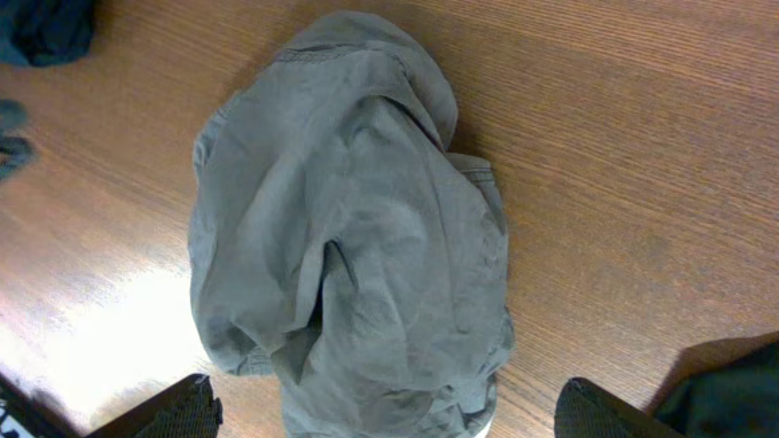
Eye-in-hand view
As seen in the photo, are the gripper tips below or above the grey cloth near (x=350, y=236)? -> below
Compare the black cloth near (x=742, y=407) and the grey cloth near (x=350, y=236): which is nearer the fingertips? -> grey cloth
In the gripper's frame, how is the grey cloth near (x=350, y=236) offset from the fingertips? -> left 2.2 cm; down 3.3 cm; forward 16.1 cm
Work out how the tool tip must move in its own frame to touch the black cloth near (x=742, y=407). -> right 23.0 cm; down 14.4 cm; forward 13.9 cm
